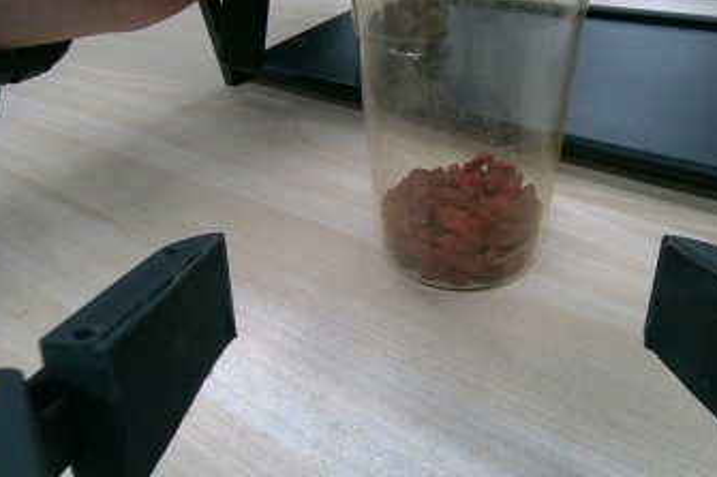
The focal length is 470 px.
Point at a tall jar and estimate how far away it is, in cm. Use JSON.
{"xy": [469, 26], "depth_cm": 11.4}
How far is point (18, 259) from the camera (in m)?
0.19
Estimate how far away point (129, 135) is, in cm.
27.3
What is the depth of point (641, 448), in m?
0.12
